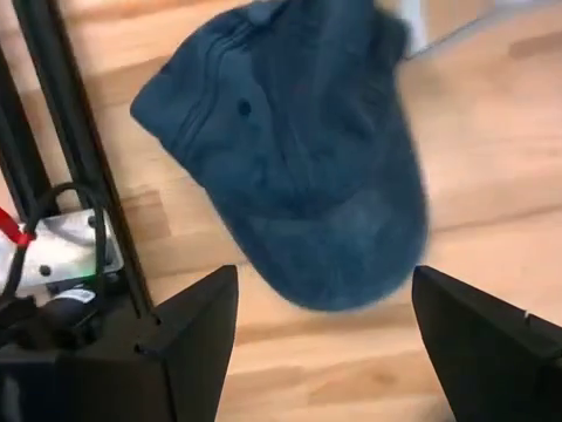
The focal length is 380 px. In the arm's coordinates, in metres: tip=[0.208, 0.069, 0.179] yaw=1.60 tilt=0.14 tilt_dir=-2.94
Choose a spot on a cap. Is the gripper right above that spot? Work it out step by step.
Cap: pixel (301, 176)
Where the gripper would land: (315, 203)
Gap right in the image ≈ -0.009 m
Gap up in the image ≈ 0.016 m
Image right, in the arm's axes = (cos(yaw), sin(yaw)) = (cos(1.60), sin(1.60)) = (-0.029, 1.000)
Image up, in the arm's axes = (-sin(yaw), cos(yaw)) = (-1.000, -0.029)
Move = gap right × image right + gap up × image up = -0.009 × (-0.029, 1.000) + 0.016 × (-1.000, -0.029) = (-0.016, -0.009) m
New position = tip + move = (0.208, 0.069) + (-0.016, -0.009) = (0.192, 0.060) m
Distance to move = √((-0.016)² + (-0.009)²) = 0.018 m
Lined up (within 0.02 m)? 0.018 < 0.02, so yes
